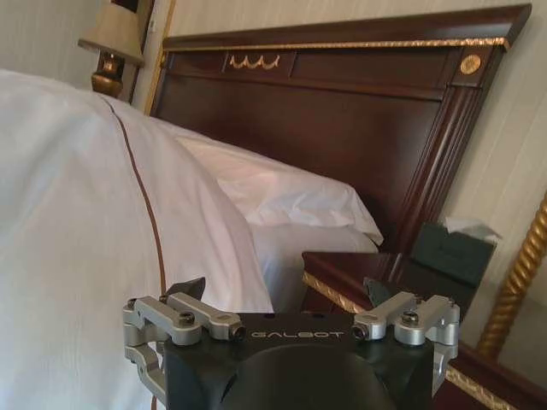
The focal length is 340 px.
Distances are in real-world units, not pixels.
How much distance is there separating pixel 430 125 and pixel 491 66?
7.78 inches

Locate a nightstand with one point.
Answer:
(350, 283)

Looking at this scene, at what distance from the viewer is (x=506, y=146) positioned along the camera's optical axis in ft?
2.896

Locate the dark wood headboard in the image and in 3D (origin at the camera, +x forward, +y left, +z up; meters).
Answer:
[325, 120], at (1.219, -0.203, 0.317)

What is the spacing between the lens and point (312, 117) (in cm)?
126.1

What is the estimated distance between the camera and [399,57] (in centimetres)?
104.6

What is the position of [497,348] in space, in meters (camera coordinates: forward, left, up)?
(0.800, -0.549, -0.341)

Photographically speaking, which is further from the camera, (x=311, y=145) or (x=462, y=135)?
(x=311, y=145)

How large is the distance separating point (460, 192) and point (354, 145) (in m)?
0.356

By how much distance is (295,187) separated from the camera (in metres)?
0.866

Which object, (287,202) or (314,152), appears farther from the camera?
(314,152)

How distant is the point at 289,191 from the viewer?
2.805 feet

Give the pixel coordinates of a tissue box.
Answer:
(453, 249)

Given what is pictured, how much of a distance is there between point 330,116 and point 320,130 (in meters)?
0.059

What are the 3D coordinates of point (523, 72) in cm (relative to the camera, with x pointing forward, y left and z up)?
(87.2, -66.7, 35.4)

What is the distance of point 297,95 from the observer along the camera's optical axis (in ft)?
4.299

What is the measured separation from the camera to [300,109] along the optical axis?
130.0cm

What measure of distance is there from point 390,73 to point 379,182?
35.1 cm

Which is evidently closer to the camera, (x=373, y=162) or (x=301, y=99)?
(x=373, y=162)

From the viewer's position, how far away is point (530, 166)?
847 millimetres
